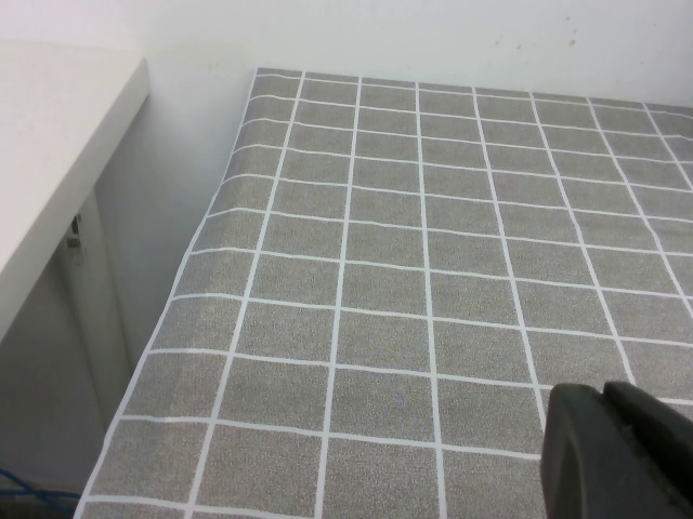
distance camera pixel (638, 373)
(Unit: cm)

Somewhere near 34.3 centimetres.

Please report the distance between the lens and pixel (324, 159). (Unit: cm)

Pixel (324, 159) sits about 50.4 centimetres away.

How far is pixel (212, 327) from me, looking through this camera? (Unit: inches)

The depth is 13.9 inches.

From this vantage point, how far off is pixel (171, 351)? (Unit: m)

Approximately 0.335 metres.

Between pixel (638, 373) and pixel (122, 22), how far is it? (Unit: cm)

~49.1 centimetres

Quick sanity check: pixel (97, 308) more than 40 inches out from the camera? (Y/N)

N.

